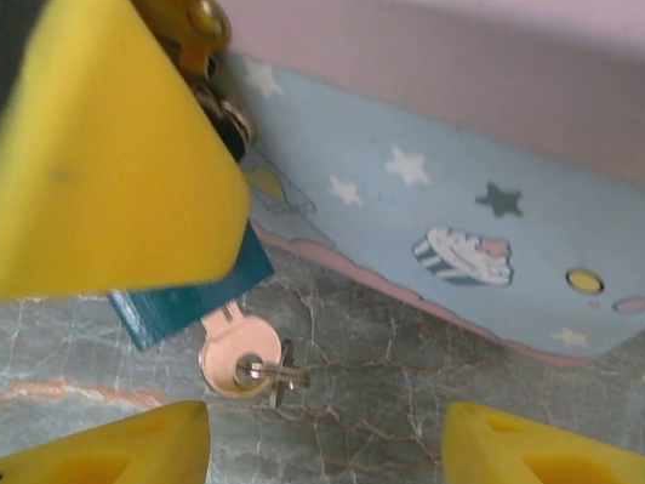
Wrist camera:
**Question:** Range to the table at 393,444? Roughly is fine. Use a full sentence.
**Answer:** The table at 393,444 is at a depth of 13 cm.

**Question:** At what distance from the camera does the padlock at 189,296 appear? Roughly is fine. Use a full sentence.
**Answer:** The padlock at 189,296 lies at roughly 7 cm from the camera.

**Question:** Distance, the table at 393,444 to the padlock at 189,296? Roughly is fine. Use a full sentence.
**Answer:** As the crow flies, the table at 393,444 to the padlock at 189,296 is 9 cm.

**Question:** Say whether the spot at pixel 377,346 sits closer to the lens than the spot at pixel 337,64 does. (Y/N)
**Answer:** N

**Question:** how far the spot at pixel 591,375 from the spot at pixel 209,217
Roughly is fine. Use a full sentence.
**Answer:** Measured point to point, the spot at pixel 591,375 and the spot at pixel 209,217 are 12 cm apart.

